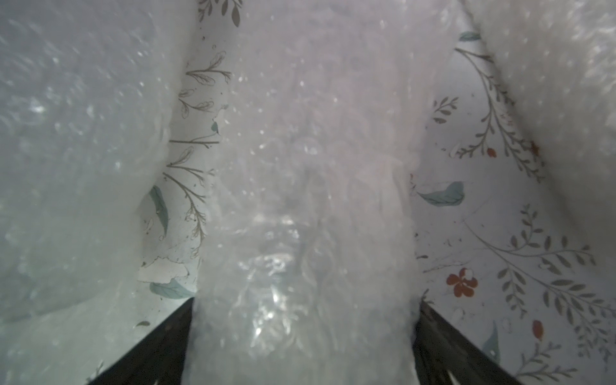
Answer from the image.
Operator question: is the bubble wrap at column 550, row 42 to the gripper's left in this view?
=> No
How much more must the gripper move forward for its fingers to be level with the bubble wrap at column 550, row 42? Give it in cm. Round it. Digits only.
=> 6
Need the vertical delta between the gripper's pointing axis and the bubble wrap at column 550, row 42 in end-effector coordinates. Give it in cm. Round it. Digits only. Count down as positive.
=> -10
